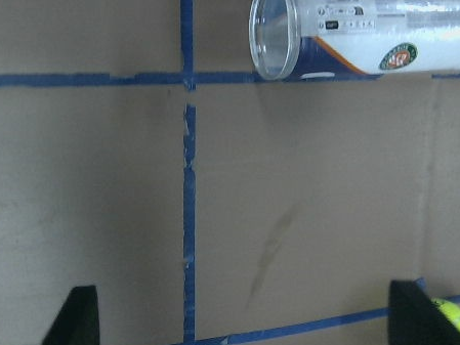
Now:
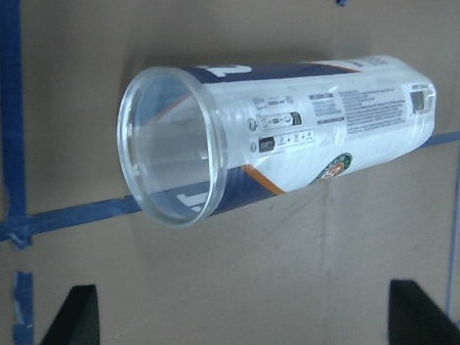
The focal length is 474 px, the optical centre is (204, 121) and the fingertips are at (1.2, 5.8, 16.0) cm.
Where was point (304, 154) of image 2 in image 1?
[366, 36]
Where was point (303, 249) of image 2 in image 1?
[403, 140]
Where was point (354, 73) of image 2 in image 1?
out of view
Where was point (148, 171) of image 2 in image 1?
[266, 50]
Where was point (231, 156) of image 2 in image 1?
[303, 29]
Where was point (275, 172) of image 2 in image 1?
[340, 45]
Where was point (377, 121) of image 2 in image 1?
[441, 21]
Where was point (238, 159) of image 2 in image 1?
[308, 31]
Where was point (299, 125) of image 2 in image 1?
[361, 15]
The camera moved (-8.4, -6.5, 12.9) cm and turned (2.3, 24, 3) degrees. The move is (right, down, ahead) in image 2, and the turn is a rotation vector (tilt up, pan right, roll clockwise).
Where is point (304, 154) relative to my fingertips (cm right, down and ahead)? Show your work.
Same point in image 1: (366, 36)
Lens distortion: small
With the camera's turn undone = (366, 36) rotated by (-2.3, -24, -3) degrees = (157, 57)
Shift in x = 157 - 304 = -147 px
Pixels from centre = 157 - 204 = -47 px
Depth = (focal length · move right - pixels from centre · move ahead) / shift = (474 · (-8.4) - (-47) · 12.9) / (-147) = (-3981.6 - (-606.3)) / (-147) = -3375.3 / (-147) = 23.0 cm
Right of the camera = (x - centre x) · depth / focal length = (304 - 204) · 23.0 / 474 = 4.9 cm
Down from the camera = (y - centre y) · depth / focal length = (154 - 121) · 23.0 / 474 = 1.6 cm
From the fingertips = (right, down, depth) - fingertips = (4.9, 1.6, 23.0) - (1.2, 5.8, 16.0) = (3.7, -4.2, 7.0) cm
Is that point where the fingertips would close? no
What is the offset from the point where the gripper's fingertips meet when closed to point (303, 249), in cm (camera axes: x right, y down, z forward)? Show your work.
Same point in image 1: (403, 140)
Lens distortion: small
With the camera's turn undone = (403, 140) rotated by (-2.3, -24, -3) degrees = (195, 152)
Shift in x = 195 - 303 = -108 px
Pixels from centre = 195 - 204 = -9 px
Depth = (focal length · move right - pixels from centre · move ahead) / shift = (474 · (-8.4) - (-9) · 12.9) / (-108) = (-3981.6 - (-116.1)) / (-108) = -3865.5 / (-108) = 35.8 cm
Right of the camera = (x - centre x) · depth / focal length = (303 - 204) · 35.8 / 474 = 7.5 cm
Down from the camera = (y - centre y) · depth / focal length = (249 - 121) · 35.8 / 474 = 9.7 cm
From the fingertips = (right, down, depth) - fingertips = (7.5, 9.7, 35.8) - (1.2, 5.8, 16.0) = (6.3, 3.9, 19.8) cm
Is that point where the fingertips would close? no
